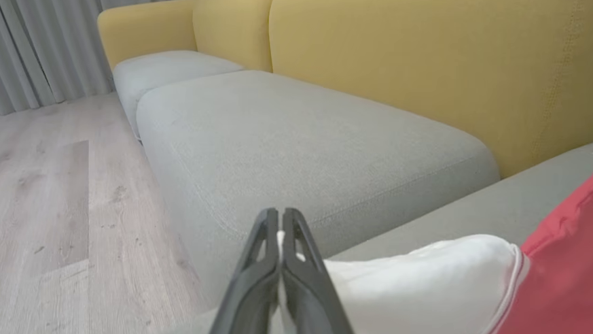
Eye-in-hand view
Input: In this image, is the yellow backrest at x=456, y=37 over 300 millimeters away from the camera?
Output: Yes.
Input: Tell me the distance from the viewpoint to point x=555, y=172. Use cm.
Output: Approximately 48.2 centimeters.
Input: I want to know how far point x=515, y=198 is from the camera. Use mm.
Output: Approximately 422 millimeters.
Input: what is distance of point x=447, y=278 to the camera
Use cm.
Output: Approximately 14.3 centimeters.
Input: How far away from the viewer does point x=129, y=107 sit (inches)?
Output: Approximately 58.2 inches.
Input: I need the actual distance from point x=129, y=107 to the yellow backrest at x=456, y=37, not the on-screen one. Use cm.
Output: Approximately 132.4 centimeters.
